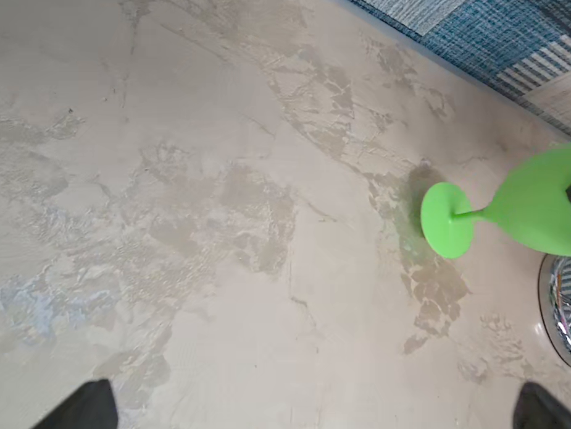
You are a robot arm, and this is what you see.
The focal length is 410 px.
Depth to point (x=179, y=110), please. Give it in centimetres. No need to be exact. 35 cm
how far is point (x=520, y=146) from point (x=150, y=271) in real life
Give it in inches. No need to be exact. 21 in
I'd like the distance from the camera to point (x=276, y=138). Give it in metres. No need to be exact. 0.39 m
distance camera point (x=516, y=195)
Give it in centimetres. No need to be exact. 31 cm
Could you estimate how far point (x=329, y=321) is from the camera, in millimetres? 377 mm
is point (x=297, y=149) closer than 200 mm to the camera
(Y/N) N
